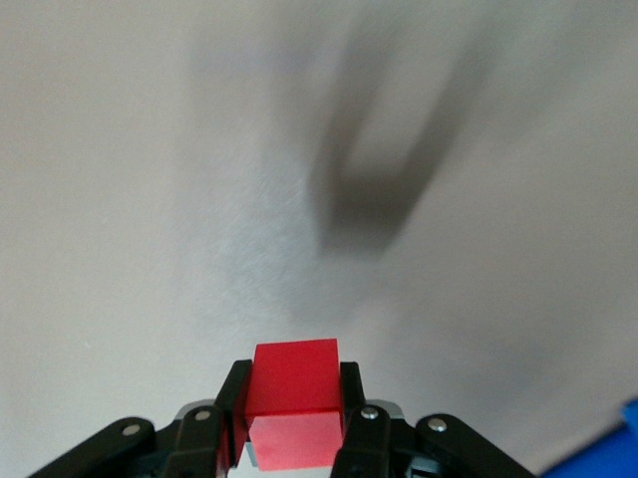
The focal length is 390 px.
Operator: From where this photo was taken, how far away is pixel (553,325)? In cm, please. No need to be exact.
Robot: 23
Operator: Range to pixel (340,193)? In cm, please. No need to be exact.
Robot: 20
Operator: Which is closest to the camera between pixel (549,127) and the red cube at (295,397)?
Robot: red cube at (295,397)
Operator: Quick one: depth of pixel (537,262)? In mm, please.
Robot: 209
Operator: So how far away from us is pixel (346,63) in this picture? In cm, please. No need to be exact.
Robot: 16
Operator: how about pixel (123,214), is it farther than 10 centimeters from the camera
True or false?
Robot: true
